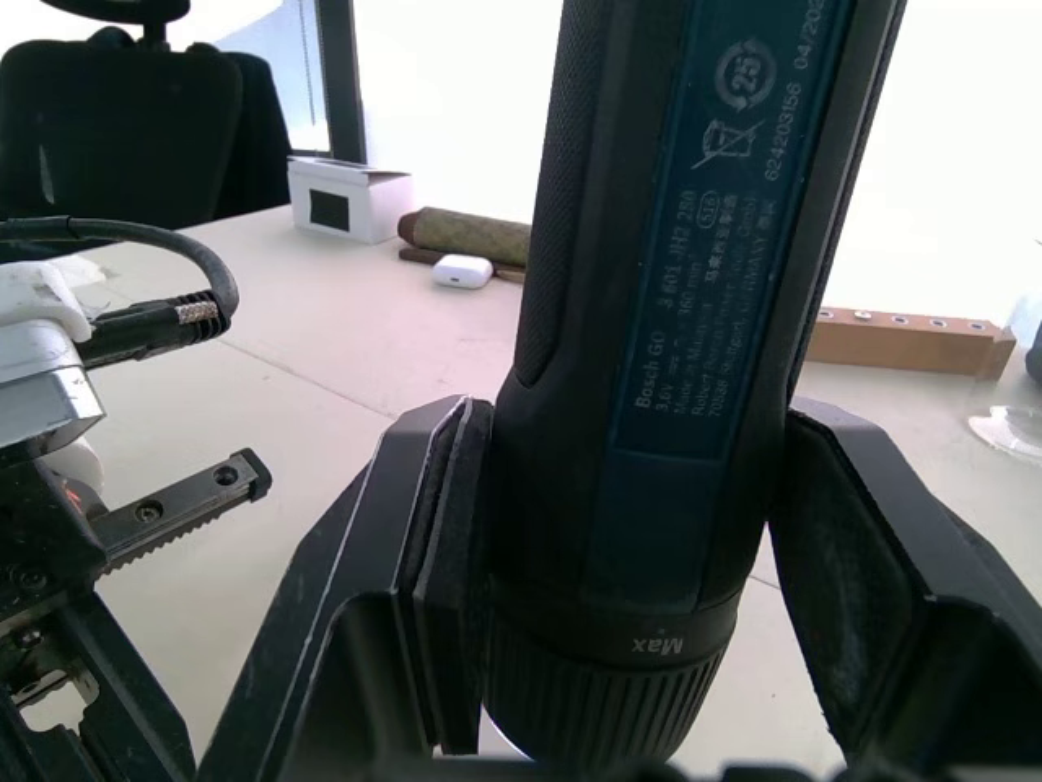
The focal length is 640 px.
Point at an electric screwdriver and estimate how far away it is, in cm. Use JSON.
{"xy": [707, 126], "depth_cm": 6.1}
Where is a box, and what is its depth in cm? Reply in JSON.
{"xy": [342, 199], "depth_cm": 65.2}
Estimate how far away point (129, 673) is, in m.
0.13
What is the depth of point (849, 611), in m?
0.07
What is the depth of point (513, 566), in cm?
8.4
